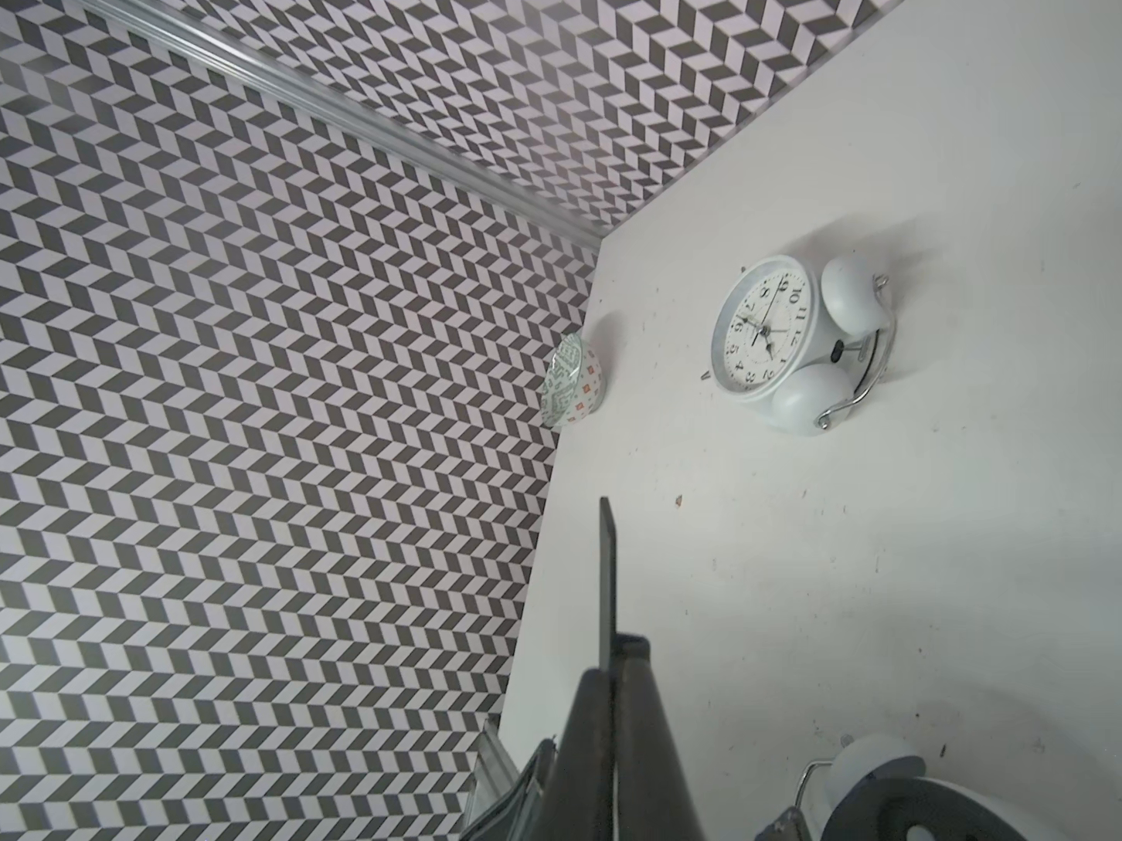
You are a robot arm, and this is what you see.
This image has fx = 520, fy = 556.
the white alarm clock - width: 0.114 m
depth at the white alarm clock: 0.316 m
